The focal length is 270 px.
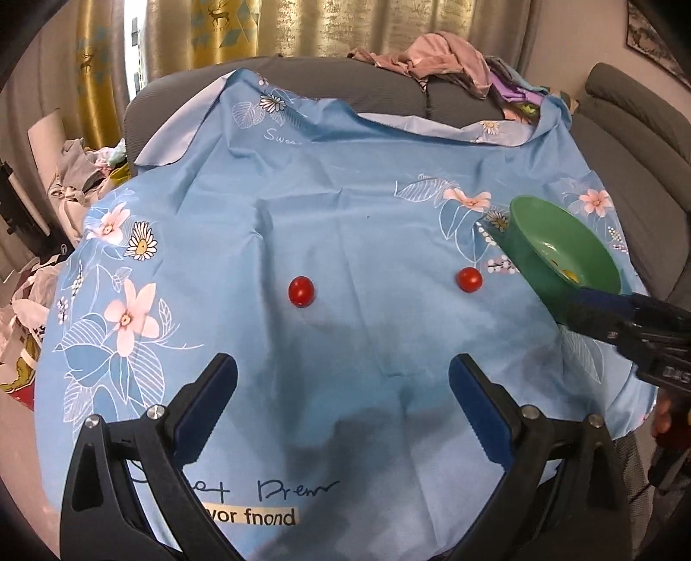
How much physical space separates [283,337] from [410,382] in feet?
0.368

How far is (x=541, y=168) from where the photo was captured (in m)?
0.583

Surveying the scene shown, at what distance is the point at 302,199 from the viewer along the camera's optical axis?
32.3cm

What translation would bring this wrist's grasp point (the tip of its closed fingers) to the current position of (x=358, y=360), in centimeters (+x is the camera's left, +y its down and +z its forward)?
(-1.0, 3.1, 8.6)

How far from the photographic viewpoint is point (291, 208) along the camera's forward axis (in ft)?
1.057

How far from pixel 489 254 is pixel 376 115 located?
17.24 inches

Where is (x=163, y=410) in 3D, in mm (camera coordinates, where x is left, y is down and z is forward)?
(59, 42, 63)

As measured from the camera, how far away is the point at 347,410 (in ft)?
0.529

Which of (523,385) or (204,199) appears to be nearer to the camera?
(523,385)

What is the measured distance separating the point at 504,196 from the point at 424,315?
378 mm

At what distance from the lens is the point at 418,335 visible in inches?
9.34

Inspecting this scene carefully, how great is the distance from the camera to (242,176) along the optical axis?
38.8 cm

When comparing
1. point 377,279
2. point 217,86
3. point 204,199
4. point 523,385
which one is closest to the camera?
point 523,385

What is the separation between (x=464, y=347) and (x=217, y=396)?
0.216 m

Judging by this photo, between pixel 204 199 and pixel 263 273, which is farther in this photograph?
pixel 204 199

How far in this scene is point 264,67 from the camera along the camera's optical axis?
0.426m

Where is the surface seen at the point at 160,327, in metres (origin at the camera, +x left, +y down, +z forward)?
(0.181, 0.044, 0.208)

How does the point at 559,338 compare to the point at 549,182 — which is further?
the point at 549,182

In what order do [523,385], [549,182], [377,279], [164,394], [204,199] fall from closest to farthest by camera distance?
[164,394] → [523,385] → [377,279] → [204,199] → [549,182]

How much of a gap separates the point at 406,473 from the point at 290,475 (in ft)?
0.259

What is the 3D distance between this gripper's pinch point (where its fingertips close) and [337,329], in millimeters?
106

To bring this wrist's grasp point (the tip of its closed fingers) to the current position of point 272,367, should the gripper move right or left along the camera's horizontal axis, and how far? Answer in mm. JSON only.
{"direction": "left", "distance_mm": 59}

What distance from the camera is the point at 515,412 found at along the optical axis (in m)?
0.065

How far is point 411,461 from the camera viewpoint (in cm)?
14.7

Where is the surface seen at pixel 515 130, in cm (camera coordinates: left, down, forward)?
(-47.7, -43.0, 54.5)

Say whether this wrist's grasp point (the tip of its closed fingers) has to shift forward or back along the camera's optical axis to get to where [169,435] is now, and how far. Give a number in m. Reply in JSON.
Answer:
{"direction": "back", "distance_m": 0.075}
